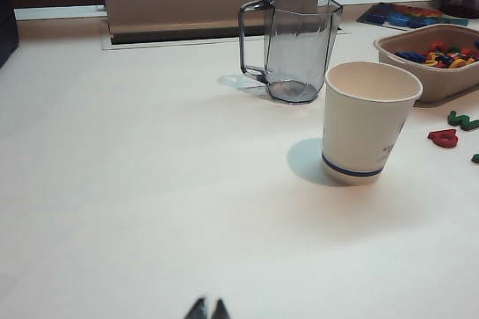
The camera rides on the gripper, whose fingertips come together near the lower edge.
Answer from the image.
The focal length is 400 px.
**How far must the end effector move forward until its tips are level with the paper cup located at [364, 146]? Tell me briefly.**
Looks like 21.0 centimetres.

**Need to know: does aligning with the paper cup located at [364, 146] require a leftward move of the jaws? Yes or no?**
No

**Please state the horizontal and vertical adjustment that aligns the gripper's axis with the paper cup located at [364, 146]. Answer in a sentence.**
The gripper should go 9.8 centimetres right and 6.4 centimetres down.

